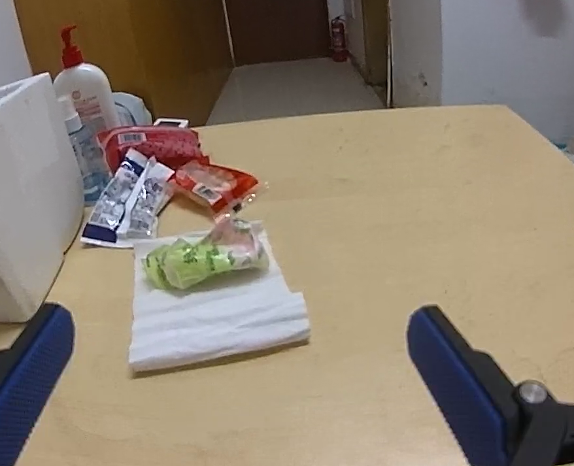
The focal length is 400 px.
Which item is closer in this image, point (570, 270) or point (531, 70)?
point (570, 270)

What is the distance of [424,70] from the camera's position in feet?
5.547

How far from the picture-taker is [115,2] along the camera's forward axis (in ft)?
4.496

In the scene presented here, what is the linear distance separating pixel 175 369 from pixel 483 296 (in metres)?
0.219

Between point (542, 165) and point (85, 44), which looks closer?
point (542, 165)

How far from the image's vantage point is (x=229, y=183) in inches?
15.35

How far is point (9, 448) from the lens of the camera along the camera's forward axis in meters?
0.062

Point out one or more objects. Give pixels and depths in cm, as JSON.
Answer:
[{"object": "green packet", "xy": [193, 264], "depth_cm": 28.6}, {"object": "table", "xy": [435, 205], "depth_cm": 36.2}]

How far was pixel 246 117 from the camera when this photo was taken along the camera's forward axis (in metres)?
2.708

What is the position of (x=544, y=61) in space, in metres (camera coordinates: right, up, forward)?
(1.185, 0.718, 1.404)

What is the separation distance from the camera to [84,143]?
0.389m

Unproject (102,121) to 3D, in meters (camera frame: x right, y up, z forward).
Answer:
(-0.229, 0.138, 0.449)

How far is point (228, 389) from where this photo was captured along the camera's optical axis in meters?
0.229

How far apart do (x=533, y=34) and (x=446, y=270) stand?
65.36 inches

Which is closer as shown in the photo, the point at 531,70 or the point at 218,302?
the point at 218,302

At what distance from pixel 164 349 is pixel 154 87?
1.737 meters

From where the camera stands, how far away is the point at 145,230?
1.171 feet

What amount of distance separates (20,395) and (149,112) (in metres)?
1.749
